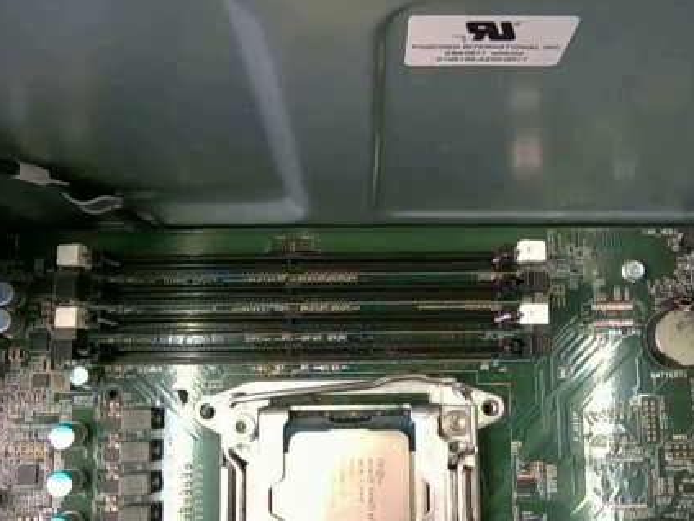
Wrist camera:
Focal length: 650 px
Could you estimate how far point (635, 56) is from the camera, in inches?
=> 4.9
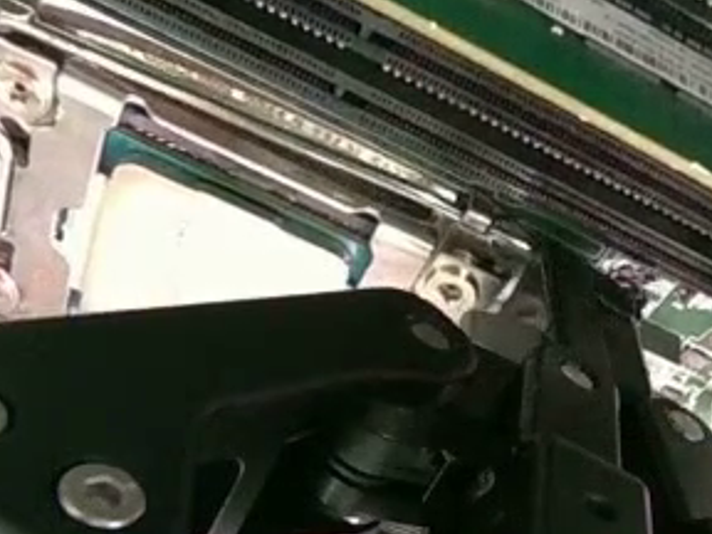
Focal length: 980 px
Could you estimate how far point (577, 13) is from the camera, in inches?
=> 4.2
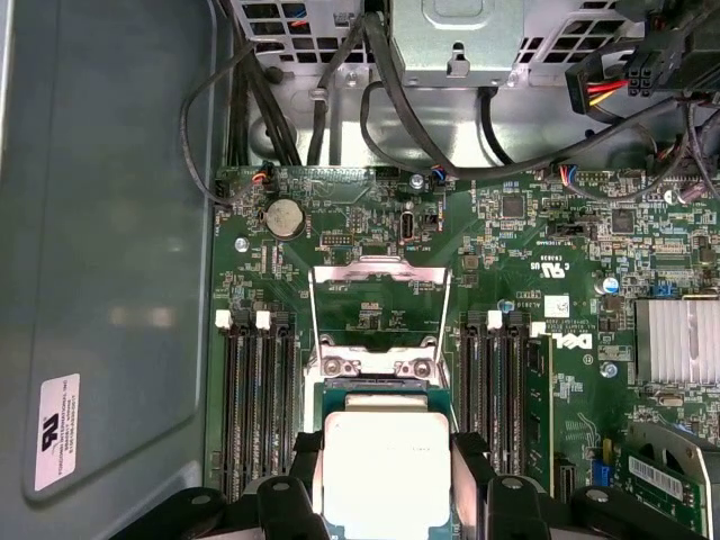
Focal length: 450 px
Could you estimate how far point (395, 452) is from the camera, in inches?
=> 5.7
